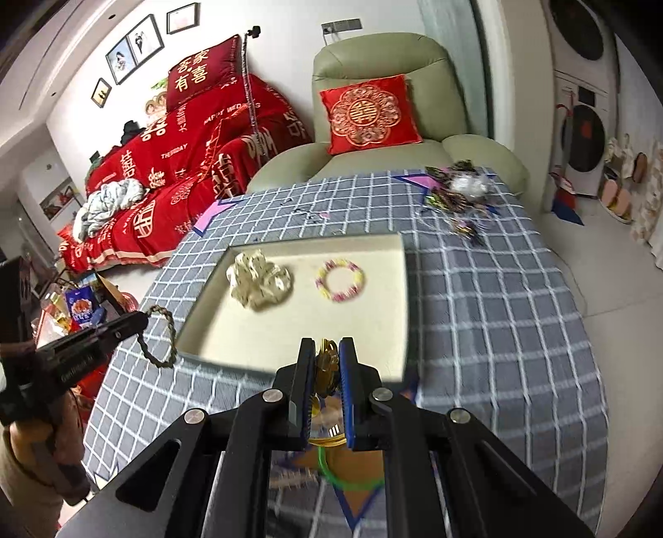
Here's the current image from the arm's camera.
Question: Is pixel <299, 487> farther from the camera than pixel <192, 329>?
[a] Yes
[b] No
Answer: b

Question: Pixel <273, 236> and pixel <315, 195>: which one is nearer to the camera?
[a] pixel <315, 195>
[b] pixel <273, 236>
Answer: b

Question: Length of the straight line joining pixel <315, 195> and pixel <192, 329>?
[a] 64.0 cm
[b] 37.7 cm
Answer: b

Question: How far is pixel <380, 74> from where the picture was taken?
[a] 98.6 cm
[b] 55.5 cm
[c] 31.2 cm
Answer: a

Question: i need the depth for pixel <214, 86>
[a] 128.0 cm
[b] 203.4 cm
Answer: a

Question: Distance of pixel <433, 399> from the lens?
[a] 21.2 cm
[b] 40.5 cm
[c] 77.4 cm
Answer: a

